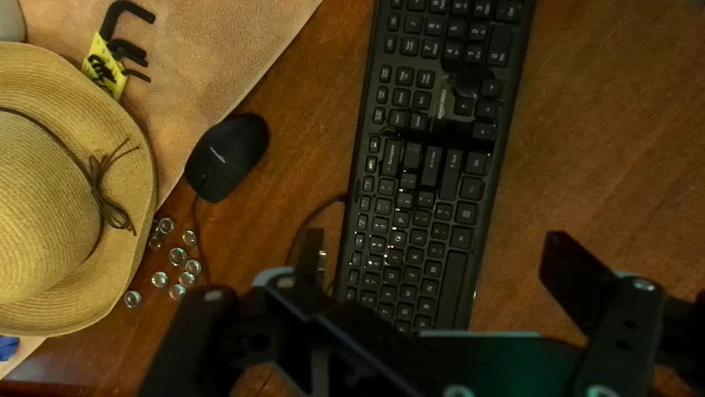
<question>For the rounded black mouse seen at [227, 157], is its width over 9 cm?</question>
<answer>Nope</answer>
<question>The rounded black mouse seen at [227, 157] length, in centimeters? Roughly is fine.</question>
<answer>11 cm</answer>
